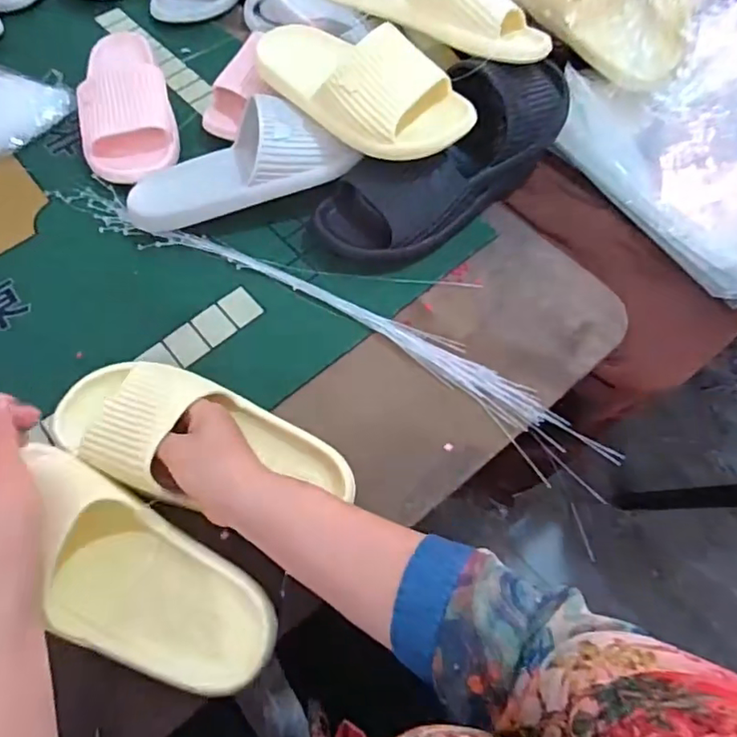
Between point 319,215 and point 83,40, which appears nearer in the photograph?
point 319,215

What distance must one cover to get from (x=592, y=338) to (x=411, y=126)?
0.25 meters

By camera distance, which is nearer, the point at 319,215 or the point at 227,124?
the point at 319,215

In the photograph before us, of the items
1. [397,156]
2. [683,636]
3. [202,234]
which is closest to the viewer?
[397,156]

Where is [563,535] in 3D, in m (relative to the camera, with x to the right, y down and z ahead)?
(0.309, 0.263, 0.964)

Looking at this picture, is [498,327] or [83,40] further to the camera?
[83,40]

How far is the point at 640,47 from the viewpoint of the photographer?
630 millimetres

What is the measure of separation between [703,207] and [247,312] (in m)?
0.46

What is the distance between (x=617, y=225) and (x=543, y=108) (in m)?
0.14

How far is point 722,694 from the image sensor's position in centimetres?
24.1

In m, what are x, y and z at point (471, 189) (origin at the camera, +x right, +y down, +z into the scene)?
(0.098, -0.173, 0.542)

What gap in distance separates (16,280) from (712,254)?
679 mm

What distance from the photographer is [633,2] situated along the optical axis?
61.9 centimetres

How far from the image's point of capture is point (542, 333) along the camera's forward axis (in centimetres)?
52.1

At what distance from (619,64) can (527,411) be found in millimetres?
436

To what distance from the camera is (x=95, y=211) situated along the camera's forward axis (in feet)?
1.89

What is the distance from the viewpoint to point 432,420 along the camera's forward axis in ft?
1.57

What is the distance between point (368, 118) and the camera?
0.50m

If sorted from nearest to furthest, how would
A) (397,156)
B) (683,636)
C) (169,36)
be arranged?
(397,156), (169,36), (683,636)

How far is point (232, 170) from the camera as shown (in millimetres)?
572

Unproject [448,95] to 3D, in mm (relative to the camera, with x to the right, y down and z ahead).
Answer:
(73, -253, 513)

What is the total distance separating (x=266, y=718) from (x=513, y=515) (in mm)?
474

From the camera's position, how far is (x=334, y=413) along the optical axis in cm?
46.6
